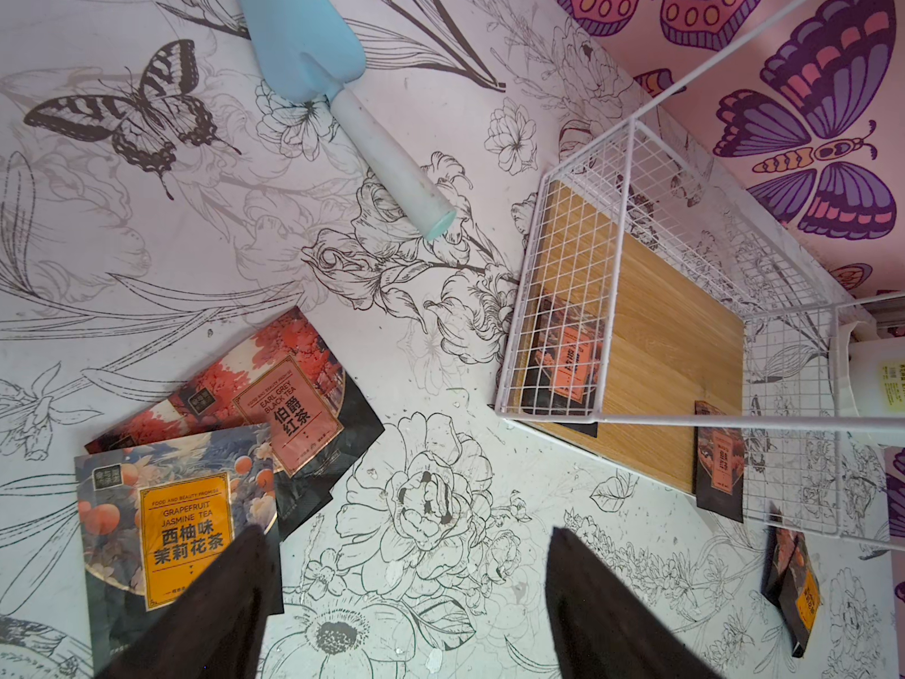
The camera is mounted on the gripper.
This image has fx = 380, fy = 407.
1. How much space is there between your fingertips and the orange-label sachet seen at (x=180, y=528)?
13.9 centimetres
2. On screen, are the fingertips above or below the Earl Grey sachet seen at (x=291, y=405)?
Below
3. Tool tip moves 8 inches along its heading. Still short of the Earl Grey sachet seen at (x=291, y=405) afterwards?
No
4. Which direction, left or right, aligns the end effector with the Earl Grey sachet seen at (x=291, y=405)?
Left
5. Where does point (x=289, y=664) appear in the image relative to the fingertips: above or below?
Below
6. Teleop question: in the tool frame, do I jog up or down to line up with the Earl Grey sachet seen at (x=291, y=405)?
Down
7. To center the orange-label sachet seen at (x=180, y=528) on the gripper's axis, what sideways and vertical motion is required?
10.7 centimetres to the left / 6.7 centimetres down
